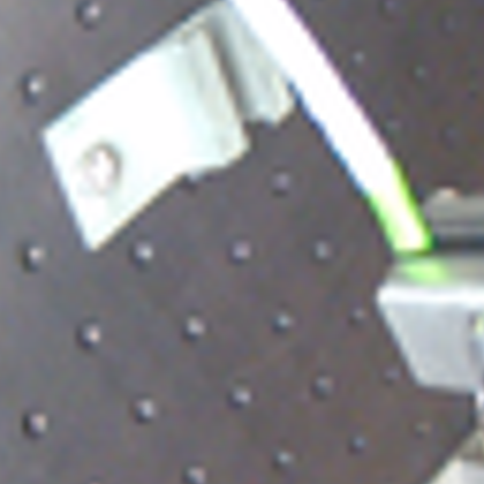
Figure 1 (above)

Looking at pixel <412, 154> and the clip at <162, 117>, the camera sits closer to the clip at <162, 117>.
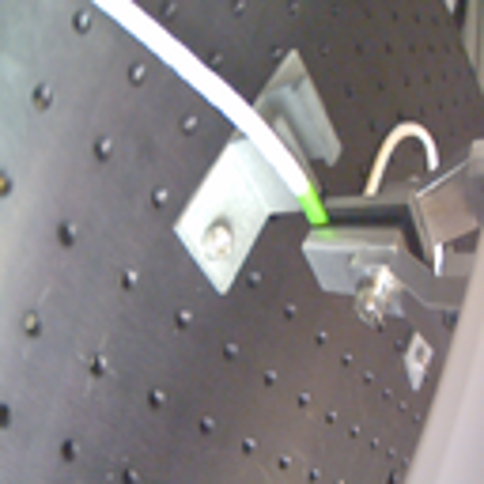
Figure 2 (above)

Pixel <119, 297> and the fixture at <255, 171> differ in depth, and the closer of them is pixel <119, 297>.
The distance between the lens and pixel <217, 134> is 15 centimetres.
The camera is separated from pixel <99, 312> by 13 centimetres.
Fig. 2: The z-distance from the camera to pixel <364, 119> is 21 centimetres.
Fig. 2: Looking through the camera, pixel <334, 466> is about 20 centimetres away.
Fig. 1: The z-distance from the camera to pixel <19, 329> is 21 centimetres.
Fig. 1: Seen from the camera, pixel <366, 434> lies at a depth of 28 centimetres.
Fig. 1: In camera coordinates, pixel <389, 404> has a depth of 29 centimetres.
